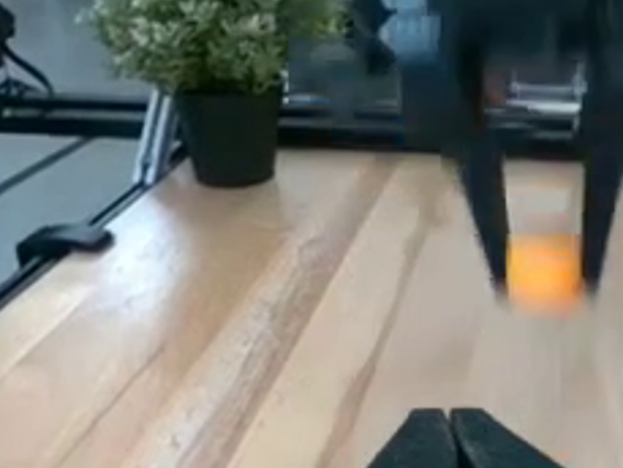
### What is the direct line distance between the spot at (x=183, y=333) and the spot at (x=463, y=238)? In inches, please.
I get 8.2 in.

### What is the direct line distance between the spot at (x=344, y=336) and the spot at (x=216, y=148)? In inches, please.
I get 10.1 in.

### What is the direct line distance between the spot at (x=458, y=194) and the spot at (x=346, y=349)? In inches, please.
I get 9.5 in.

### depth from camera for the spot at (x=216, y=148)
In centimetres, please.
Maybe 68.5 cm.

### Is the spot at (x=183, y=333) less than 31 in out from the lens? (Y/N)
Y

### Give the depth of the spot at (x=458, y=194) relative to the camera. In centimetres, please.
It's 66.8 cm away.

